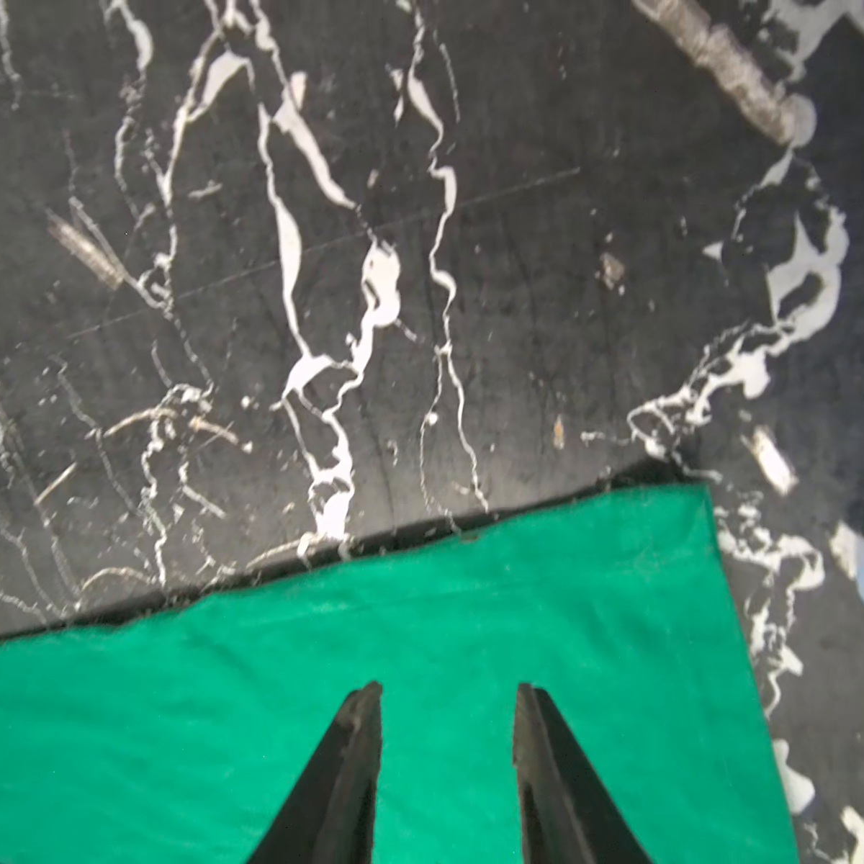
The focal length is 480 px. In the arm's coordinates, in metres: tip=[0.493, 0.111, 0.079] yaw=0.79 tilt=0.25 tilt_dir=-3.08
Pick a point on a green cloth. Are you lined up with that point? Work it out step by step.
Green cloth: at (88, 742)
Going straight down, the gripper lands at: (488, 548)
Gap right in the image ≈ -0.187 m
Gap up in the image ≈ -0.120 m
Image right, in the arm's axes = (cos(yaw), sin(yaw)) = (cos(0.79), sin(0.79)) = (0.704, 0.710)
Image up, in the arm's axes = (-sin(yaw), cos(yaw)) = (-0.710, 0.704)
Move = gap right × image right + gap up × image up = -0.187 × (0.704, 0.710) + (-0.120) × (-0.710, 0.704) = (-0.046, -0.217) m
Goal = tip + move = (0.493, 0.111) + (-0.046, -0.217) = (0.447, -0.106) m
Length of the move = √((-0.046)² + (-0.217)²) = 0.222 m
Lined up (within 0.02 m)? 0.222 ≥ 0.02, so no
